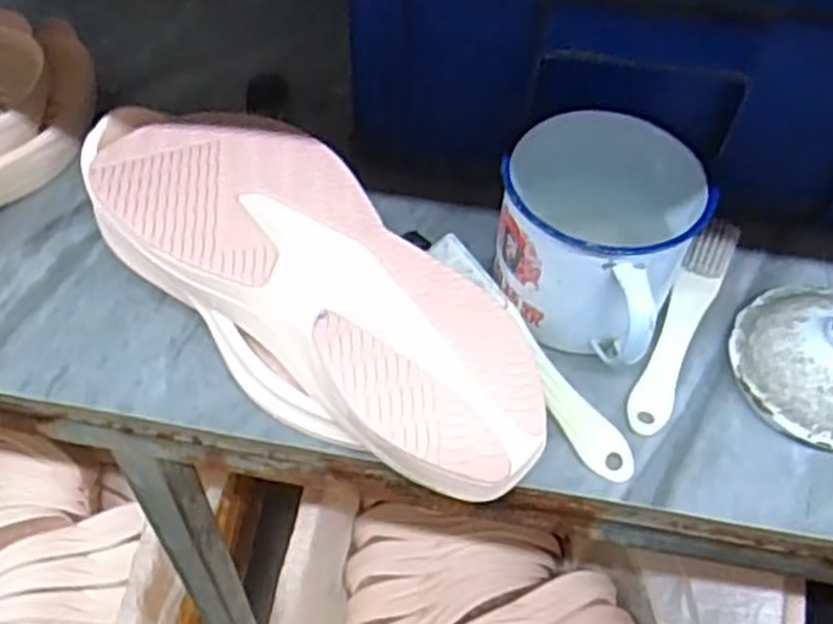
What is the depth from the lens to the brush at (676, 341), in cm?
47.5
